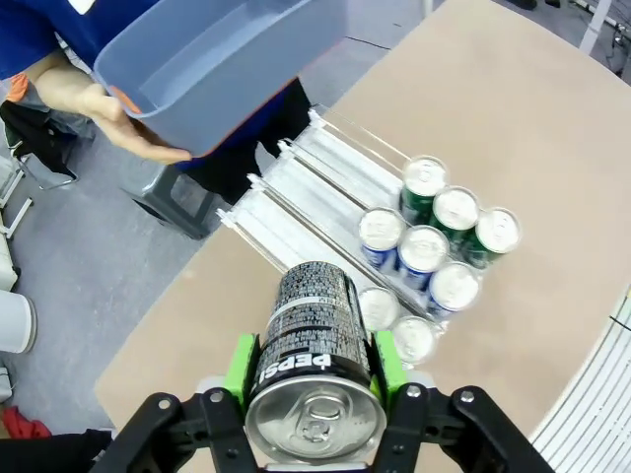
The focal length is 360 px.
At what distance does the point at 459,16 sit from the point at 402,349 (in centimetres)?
68.4

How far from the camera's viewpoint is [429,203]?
15.55 inches

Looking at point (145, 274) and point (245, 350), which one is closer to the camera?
point (245, 350)

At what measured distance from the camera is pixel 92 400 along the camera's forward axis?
4.872ft

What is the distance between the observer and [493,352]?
1.452 feet

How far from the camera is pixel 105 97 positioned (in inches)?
11.95

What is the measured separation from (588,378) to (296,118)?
85.6cm

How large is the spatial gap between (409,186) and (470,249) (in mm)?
104

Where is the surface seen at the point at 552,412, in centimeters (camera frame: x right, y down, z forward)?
(43.4, 32.0, 49.6)

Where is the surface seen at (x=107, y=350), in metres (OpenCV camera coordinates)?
(-1.084, 0.576, 1.550)

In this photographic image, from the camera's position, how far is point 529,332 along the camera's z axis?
437 millimetres

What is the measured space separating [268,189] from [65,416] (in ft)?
6.51

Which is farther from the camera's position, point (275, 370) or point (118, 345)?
point (118, 345)

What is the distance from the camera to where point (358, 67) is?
69.99 inches

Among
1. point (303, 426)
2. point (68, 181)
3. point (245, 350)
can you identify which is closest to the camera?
point (303, 426)

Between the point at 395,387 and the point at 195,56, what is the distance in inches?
18.53

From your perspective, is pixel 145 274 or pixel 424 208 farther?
pixel 145 274

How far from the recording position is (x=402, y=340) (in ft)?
1.18

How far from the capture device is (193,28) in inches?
16.04

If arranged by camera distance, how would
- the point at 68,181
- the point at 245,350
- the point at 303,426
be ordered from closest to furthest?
1. the point at 303,426
2. the point at 245,350
3. the point at 68,181

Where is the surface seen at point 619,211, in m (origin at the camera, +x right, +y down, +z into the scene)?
(0.512, -0.047, 0.443)

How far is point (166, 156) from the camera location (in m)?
0.35

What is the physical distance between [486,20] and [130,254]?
180.9 cm
